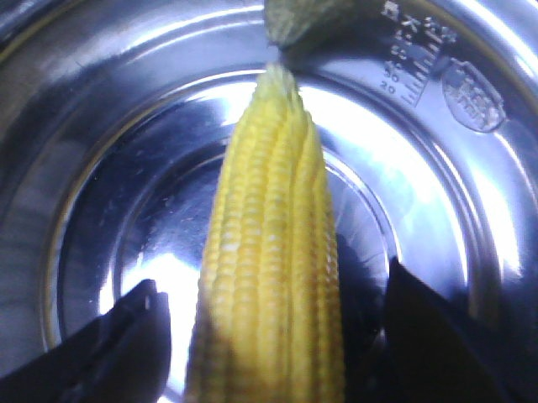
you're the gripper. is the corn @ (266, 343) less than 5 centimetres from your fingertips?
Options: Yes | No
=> Yes
